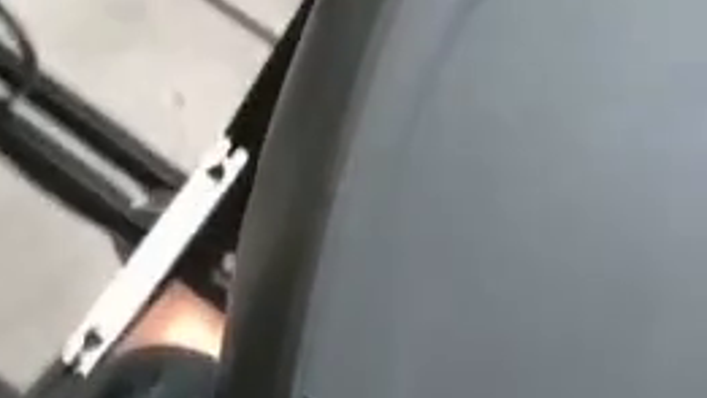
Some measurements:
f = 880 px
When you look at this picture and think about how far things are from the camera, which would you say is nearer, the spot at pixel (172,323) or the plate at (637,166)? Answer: The plate at (637,166)
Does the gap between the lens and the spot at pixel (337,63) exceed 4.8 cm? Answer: Yes
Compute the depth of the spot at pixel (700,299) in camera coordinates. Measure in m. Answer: 0.175 m
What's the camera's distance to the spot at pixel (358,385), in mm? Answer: 120 mm
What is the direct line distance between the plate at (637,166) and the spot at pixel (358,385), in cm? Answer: 6.5 cm
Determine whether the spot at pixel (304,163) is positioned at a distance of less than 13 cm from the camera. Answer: Yes
